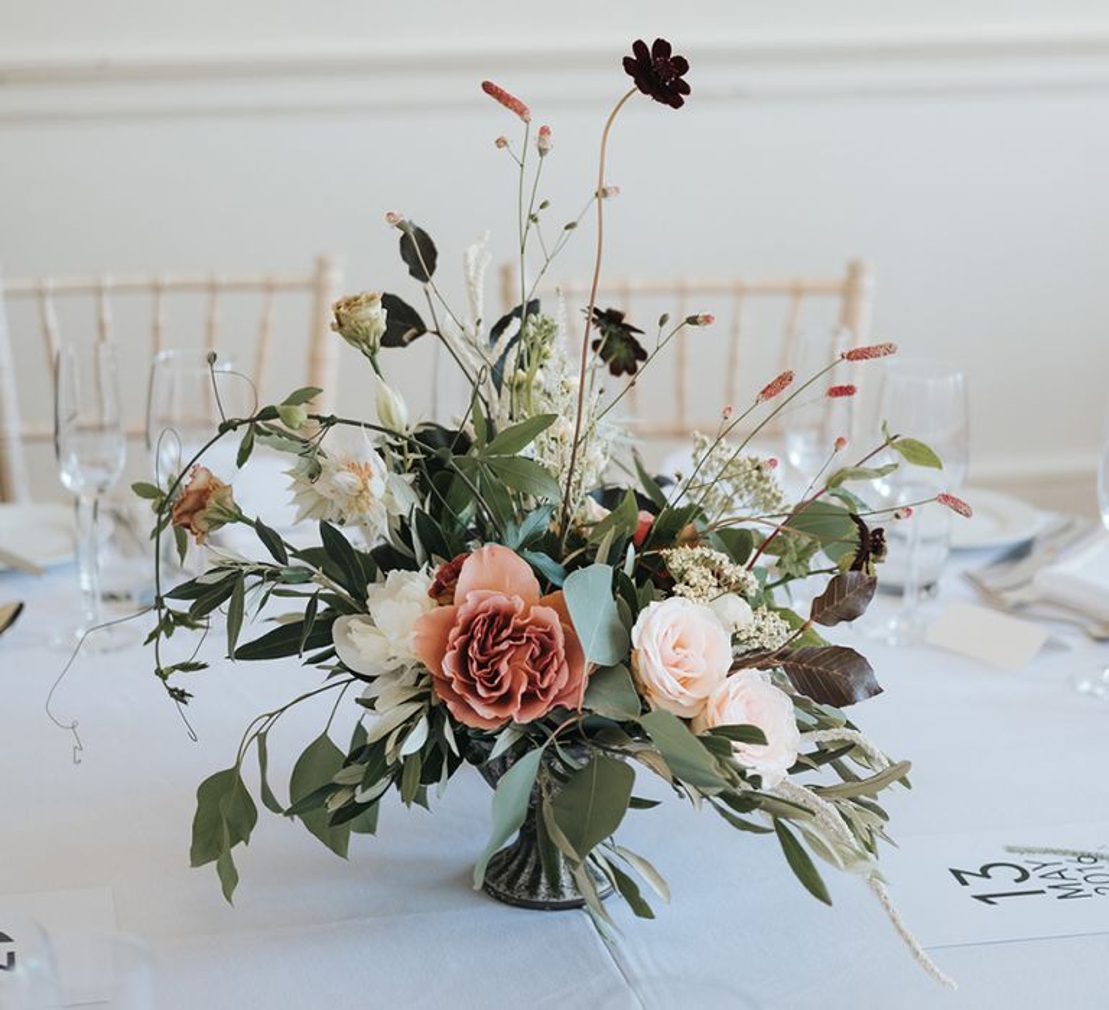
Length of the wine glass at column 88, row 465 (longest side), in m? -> My estimate is 0.21 meters.
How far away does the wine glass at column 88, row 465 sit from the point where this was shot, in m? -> Its depth is about 1.64 meters.
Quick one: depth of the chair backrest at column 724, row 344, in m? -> About 3.03 meters from the camera.
